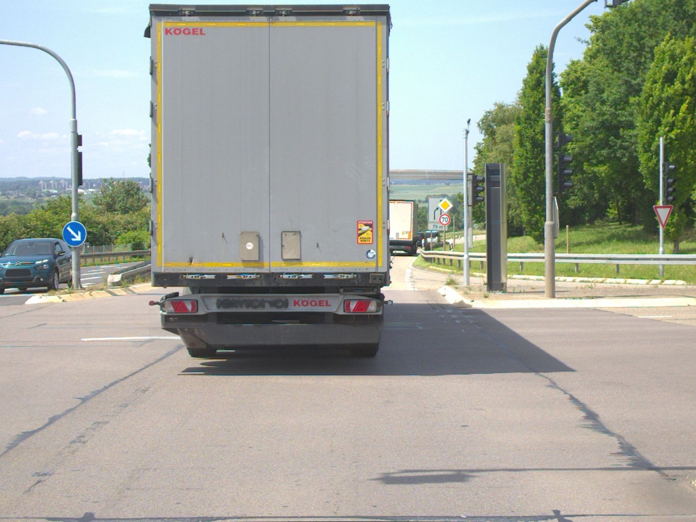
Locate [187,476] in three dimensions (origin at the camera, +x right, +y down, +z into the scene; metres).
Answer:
(-1.03, 1.37, 9.59)

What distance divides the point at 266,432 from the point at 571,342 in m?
11.0

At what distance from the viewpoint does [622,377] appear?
656 inches

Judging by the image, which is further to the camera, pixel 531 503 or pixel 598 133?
pixel 598 133

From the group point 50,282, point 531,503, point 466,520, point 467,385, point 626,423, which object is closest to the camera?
point 466,520

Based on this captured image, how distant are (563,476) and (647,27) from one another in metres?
60.0

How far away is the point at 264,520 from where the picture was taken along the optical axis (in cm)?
806

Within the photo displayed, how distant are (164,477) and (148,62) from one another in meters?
6.71

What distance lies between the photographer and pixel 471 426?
12.1 meters

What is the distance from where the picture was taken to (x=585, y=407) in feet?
44.0

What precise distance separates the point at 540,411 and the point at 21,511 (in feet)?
19.5

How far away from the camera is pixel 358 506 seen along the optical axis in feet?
27.8

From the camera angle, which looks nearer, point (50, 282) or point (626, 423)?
point (626, 423)

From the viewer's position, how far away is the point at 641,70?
65.7 metres

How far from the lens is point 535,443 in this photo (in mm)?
11128

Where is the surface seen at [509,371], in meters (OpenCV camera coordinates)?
(1.86, 1.27, 17.18)

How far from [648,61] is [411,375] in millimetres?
51663

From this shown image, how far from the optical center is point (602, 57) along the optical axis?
7644cm

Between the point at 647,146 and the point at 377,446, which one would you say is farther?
the point at 647,146

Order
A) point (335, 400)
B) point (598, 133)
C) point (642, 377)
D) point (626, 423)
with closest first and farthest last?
point (626, 423) → point (335, 400) → point (642, 377) → point (598, 133)

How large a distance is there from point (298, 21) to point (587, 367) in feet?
18.7

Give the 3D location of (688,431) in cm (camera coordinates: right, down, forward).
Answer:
(271, 135, 1184)

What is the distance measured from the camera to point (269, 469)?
9.85 m
